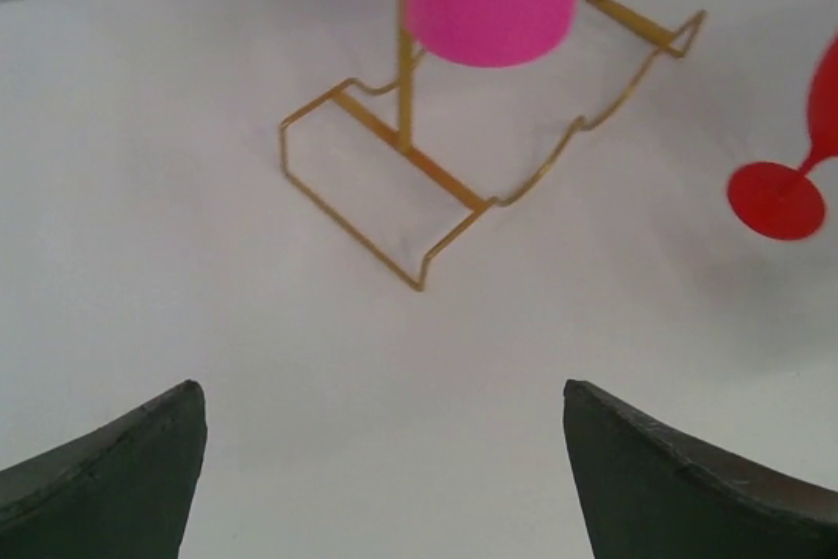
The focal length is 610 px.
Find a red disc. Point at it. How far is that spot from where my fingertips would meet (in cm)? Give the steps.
Where the fingertips would meet: at (382, 398), depth ~ 14.9 cm
Red disc: at (778, 202), depth ~ 46.5 cm
Forward = object depth - fingertip depth = 46.5 - 14.9 = 31.6 cm
Right of the fingertips ~ 30.3 cm
Down from the fingertips ~ -11.3 cm
Total distance = sqrt(forward**2 + right**2 + down**2) = sqrt(31.6**2 + 30.3**2 + (-11.3)**2) = 45.2 cm
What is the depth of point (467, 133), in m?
0.493
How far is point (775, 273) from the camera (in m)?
0.440
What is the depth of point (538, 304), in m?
0.427
